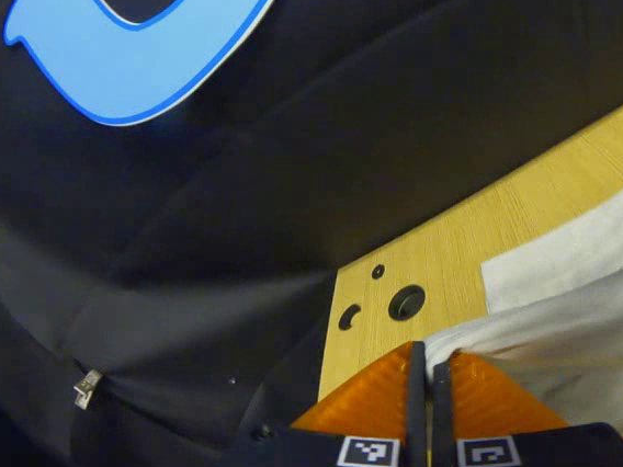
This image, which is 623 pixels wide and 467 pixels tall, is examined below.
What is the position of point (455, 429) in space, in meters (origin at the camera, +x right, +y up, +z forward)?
(0.033, -0.063, 0.077)

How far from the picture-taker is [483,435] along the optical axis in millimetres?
71

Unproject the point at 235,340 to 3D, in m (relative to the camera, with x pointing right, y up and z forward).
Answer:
(-0.146, -0.211, 0.590)

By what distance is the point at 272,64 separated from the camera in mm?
274

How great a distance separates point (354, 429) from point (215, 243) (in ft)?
1.399

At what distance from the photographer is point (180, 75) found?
276 millimetres

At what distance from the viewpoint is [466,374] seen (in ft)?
0.351

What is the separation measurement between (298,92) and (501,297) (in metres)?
0.294

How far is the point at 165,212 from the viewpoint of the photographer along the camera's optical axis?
426 mm

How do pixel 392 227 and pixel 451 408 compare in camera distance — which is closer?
pixel 451 408

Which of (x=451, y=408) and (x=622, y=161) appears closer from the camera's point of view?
(x=451, y=408)

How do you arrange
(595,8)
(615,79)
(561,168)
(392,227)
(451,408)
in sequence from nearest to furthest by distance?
(451,408), (595,8), (615,79), (561,168), (392,227)

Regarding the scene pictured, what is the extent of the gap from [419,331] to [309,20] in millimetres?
365

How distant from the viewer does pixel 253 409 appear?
0.608 meters

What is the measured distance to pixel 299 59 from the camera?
0.883 ft

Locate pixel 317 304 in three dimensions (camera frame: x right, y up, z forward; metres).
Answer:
(0.005, -0.137, 0.597)

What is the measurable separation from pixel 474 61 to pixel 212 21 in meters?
0.241

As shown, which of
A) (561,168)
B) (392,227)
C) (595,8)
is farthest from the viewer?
(392,227)

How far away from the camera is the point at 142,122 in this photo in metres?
0.318

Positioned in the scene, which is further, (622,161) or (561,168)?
(561,168)

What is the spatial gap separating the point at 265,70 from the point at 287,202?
0.186 metres

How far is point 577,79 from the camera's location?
0.254 m

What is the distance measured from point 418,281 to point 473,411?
349 mm
